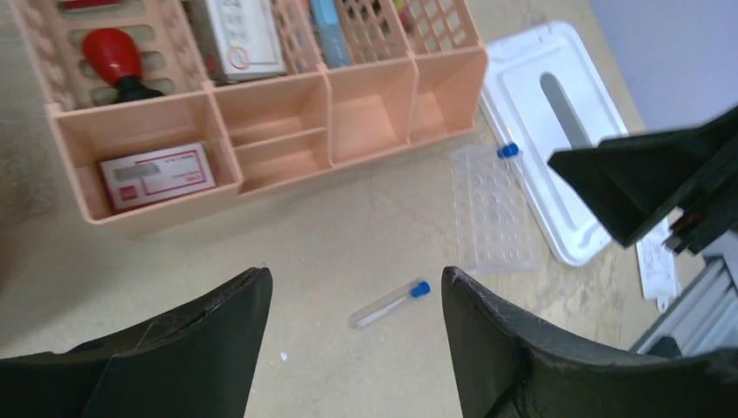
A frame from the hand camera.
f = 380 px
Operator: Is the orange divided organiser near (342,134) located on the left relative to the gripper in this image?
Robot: yes
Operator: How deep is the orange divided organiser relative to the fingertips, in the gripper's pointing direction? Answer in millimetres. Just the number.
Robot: 195
